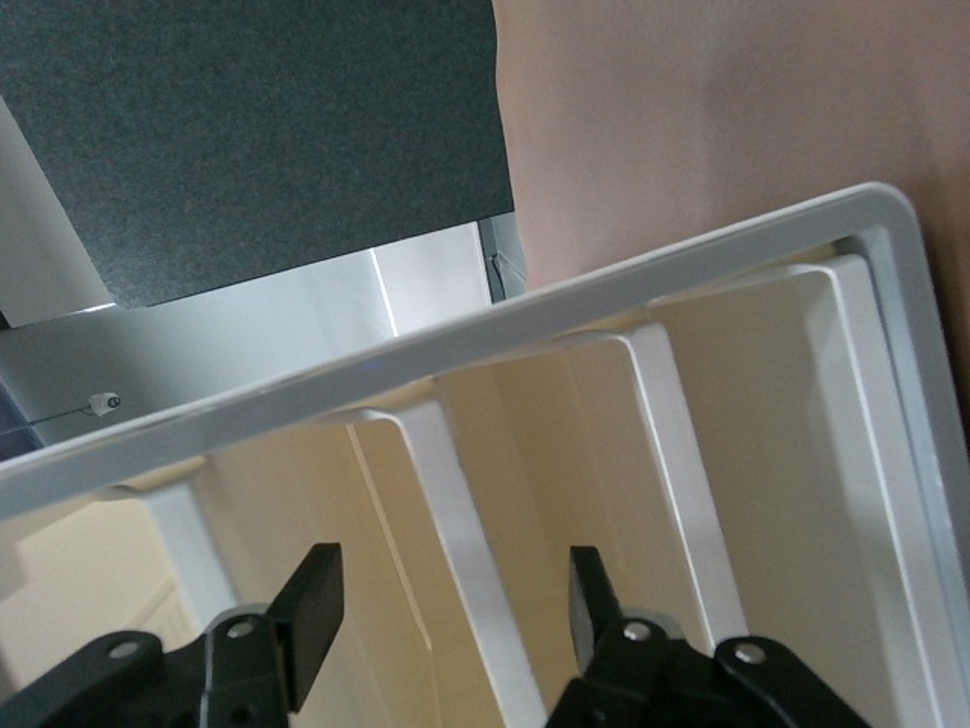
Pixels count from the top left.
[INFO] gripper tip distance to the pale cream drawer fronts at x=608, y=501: 9 cm.
